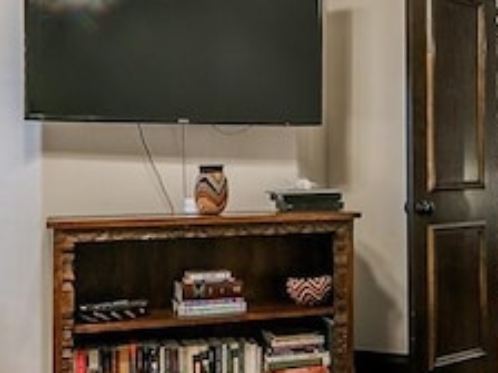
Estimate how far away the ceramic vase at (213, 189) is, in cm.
335.9
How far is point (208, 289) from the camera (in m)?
3.36
